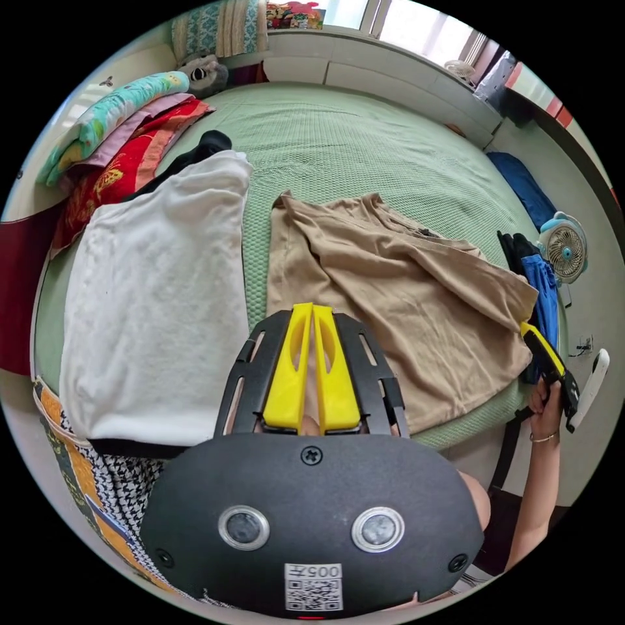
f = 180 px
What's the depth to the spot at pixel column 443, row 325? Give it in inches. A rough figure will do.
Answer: 10 in.
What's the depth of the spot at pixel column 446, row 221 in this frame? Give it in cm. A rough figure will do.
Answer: 31 cm.
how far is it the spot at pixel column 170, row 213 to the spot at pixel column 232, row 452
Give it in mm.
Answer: 237 mm.
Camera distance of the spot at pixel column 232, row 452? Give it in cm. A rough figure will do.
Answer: 4 cm.
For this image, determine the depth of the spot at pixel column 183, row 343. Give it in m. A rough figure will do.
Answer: 0.16 m.
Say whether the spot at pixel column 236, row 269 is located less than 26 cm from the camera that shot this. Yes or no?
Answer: Yes.
